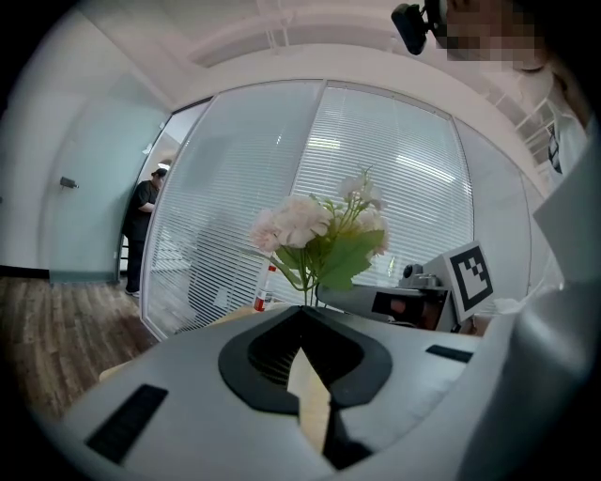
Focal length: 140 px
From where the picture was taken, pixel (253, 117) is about 792 mm away.
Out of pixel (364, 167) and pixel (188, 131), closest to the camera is pixel (364, 167).
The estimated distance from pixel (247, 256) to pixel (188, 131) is 1353 mm.
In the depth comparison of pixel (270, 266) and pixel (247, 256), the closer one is pixel (270, 266).
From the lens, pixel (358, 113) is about 698 mm away.
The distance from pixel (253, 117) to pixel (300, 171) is 619 mm.
